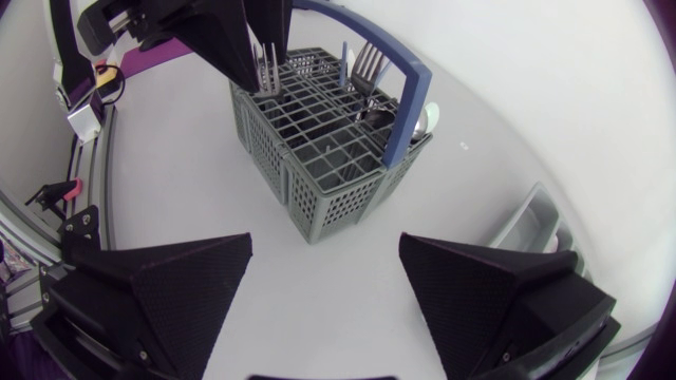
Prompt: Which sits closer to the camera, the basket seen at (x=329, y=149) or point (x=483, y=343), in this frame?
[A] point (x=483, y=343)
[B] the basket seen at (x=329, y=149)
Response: [A]

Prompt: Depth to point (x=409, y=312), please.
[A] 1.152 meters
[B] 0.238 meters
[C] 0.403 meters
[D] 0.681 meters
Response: [B]

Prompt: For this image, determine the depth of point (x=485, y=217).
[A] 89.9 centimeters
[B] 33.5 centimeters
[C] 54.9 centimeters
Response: [B]

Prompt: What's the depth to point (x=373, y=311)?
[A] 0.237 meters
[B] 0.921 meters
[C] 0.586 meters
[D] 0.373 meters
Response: [A]

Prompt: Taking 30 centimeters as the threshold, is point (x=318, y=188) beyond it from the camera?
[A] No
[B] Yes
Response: [A]

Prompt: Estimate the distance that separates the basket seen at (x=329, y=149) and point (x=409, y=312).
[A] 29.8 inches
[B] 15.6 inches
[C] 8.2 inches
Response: [C]

